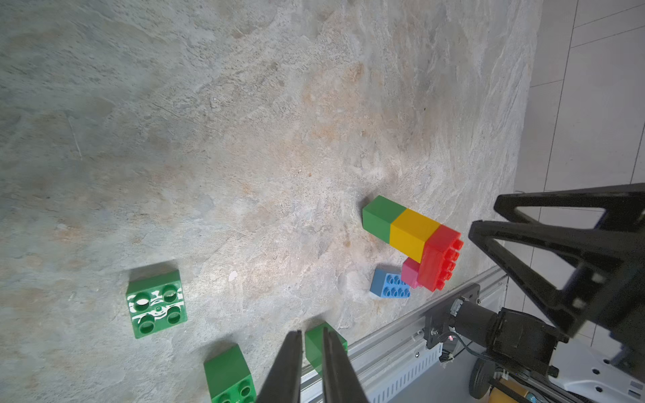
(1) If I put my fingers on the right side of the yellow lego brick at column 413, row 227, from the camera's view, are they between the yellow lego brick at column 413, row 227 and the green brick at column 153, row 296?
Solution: no
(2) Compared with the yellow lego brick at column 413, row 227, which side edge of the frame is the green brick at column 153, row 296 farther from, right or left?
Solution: right
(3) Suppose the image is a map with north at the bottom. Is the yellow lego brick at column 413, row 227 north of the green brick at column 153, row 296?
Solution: no
